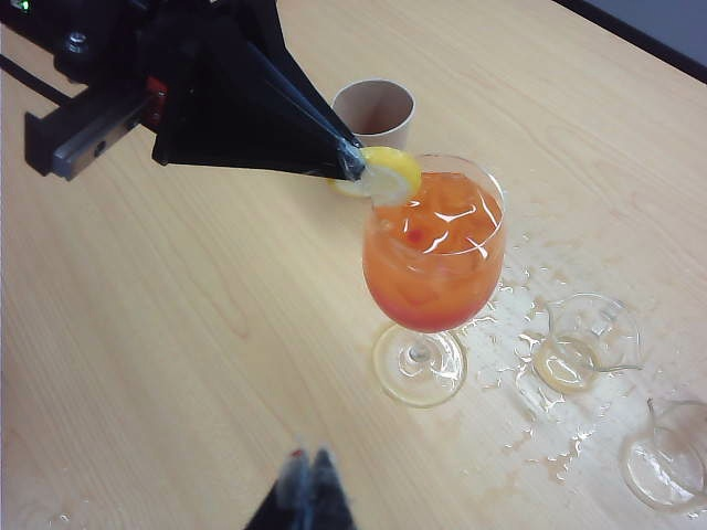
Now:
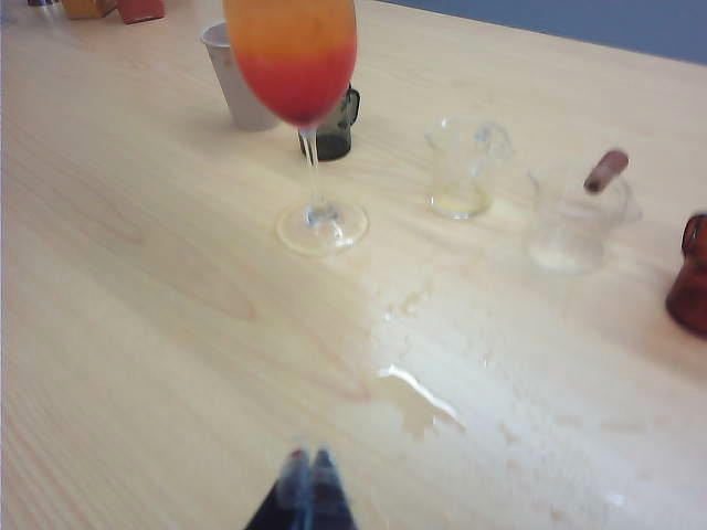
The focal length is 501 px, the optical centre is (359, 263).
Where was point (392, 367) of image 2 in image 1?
out of view
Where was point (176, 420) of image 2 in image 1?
out of view
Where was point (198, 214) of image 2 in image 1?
[300, 312]
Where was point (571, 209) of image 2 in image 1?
[686, 411]
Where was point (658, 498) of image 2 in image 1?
out of view
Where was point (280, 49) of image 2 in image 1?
[413, 309]
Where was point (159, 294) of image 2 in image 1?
[256, 414]
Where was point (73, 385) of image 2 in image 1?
[177, 508]
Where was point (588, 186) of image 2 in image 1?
out of view
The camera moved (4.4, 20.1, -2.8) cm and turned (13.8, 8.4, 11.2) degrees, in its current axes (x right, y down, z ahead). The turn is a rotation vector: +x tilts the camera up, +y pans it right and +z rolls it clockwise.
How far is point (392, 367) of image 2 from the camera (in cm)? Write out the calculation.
In image 1: out of view, so can't triangulate
Depth ≈ 30.5 cm
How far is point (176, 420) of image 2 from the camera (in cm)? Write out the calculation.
In image 1: out of view, so can't triangulate
Depth ≈ 28.8 cm
